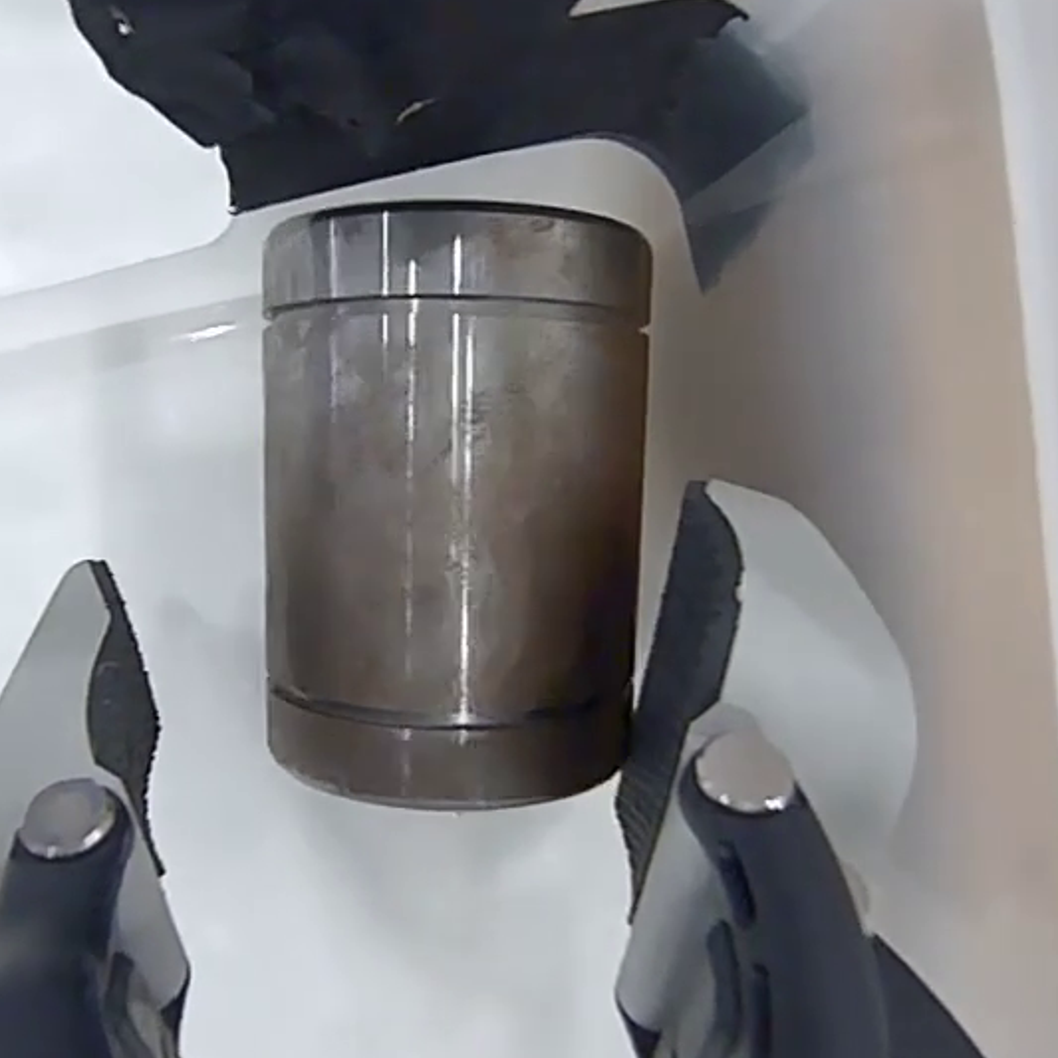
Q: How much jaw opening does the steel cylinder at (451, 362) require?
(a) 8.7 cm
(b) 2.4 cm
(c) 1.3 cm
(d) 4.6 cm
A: d
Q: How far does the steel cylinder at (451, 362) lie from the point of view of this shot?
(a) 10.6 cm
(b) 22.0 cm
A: a
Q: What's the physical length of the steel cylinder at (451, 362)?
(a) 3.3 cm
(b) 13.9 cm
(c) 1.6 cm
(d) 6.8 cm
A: d
